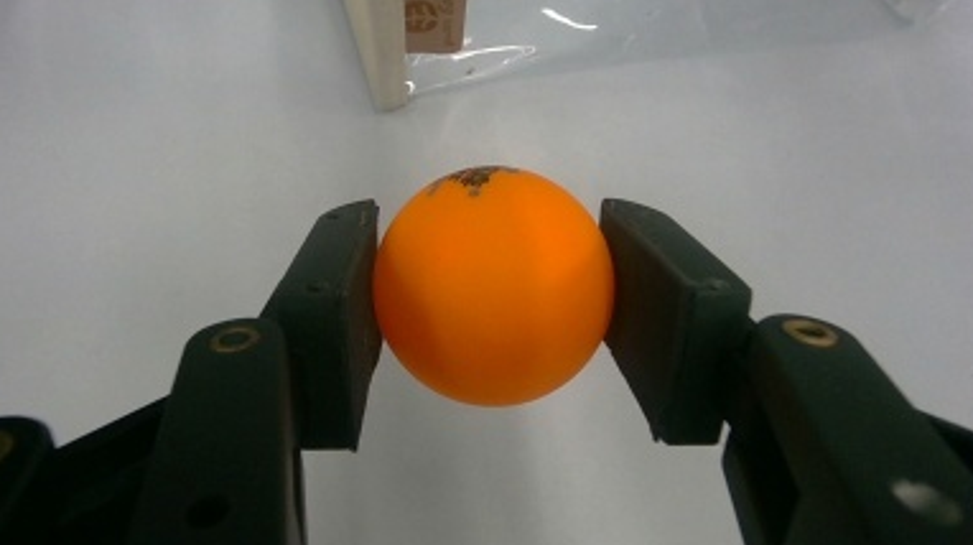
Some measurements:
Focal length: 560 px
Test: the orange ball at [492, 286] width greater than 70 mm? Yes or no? no
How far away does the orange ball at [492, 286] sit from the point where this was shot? about 86 mm
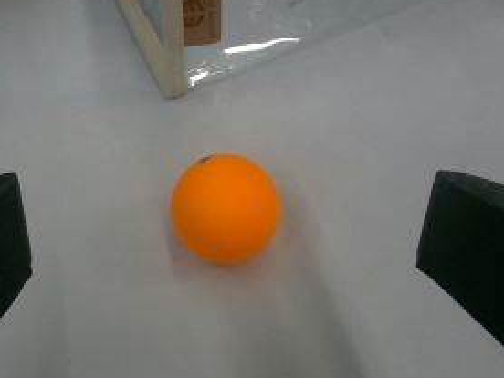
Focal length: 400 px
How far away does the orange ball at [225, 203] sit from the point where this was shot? about 133 mm
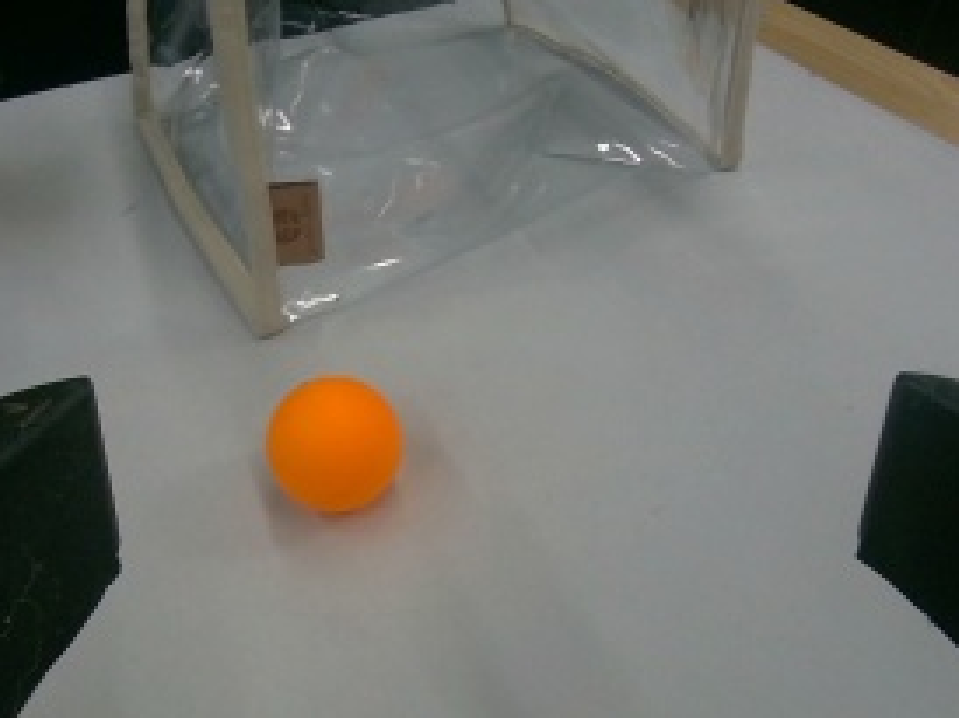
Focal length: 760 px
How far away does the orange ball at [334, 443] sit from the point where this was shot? about 213 mm
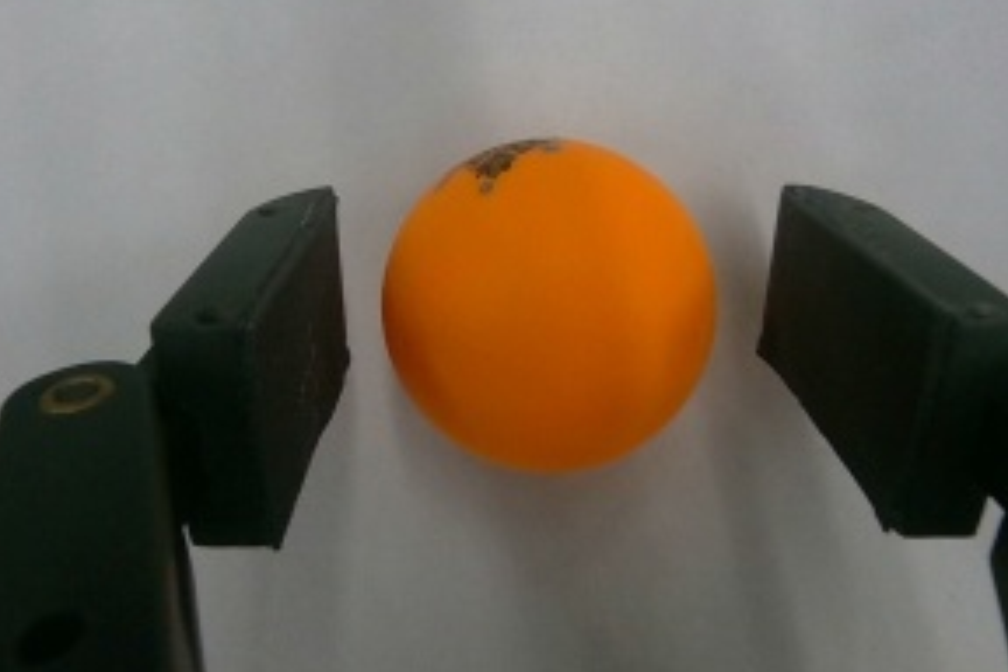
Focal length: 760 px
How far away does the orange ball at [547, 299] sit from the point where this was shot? about 85 mm
